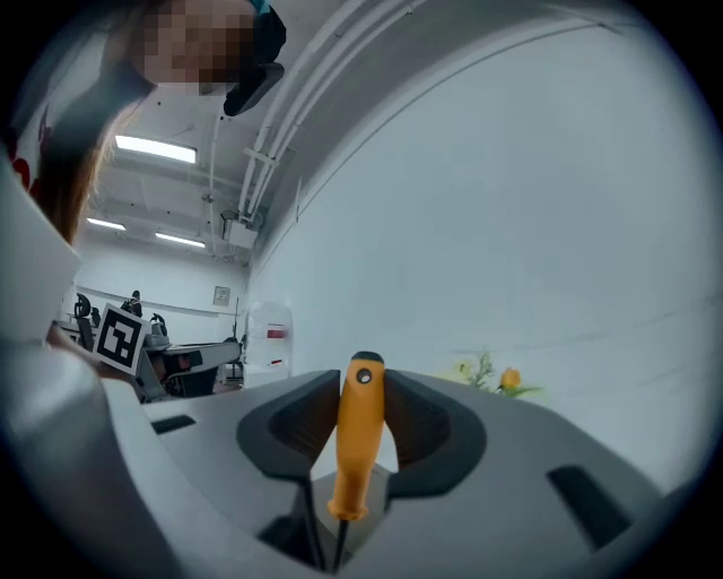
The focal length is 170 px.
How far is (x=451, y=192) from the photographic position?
40.5cm

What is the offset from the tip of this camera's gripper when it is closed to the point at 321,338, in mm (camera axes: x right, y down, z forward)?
(-185, 194, 690)

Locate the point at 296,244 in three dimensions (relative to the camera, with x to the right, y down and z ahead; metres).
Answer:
(-0.520, -0.347, 1.308)

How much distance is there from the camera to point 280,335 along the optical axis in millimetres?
1098

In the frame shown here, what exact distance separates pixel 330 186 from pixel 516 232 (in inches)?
41.62

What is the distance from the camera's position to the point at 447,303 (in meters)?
0.383

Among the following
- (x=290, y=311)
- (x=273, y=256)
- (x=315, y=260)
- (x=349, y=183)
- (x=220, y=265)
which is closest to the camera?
(x=349, y=183)

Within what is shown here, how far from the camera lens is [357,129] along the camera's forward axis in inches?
38.91

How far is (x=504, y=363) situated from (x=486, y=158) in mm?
500

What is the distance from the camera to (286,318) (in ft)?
3.792

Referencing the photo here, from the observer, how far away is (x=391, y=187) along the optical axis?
1.918ft

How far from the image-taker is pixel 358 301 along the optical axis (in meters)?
0.631

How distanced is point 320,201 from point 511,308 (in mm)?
1182

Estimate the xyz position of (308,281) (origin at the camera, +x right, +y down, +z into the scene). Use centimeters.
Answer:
(-31.3, -4.1, 100.1)

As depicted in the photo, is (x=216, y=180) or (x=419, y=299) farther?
(x=216, y=180)

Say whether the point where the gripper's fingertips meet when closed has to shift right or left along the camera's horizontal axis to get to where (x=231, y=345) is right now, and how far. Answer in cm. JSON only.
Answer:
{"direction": "left", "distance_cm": 17.4}

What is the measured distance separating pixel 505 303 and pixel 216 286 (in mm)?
5646

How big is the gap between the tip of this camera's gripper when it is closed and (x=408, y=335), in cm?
37.9

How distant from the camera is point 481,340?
30.9 cm

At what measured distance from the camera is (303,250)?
1.159 metres

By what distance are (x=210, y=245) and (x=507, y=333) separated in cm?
534.3

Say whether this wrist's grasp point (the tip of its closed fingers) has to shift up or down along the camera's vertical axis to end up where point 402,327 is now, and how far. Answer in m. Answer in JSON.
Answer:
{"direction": "down", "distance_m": 0.059}

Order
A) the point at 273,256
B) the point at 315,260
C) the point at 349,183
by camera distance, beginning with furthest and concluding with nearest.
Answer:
the point at 273,256
the point at 315,260
the point at 349,183

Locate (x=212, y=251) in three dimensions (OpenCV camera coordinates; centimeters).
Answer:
(-397.9, -97.4, 369.1)

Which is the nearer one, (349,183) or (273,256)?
(349,183)

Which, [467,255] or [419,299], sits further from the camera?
[419,299]

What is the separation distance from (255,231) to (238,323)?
9.776 ft
